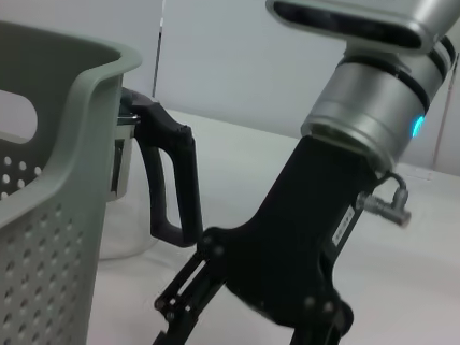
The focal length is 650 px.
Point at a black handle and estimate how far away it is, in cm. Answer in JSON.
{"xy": [158, 132], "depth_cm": 47.8}
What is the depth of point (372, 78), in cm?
36.2
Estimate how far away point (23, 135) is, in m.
0.643
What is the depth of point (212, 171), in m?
0.716
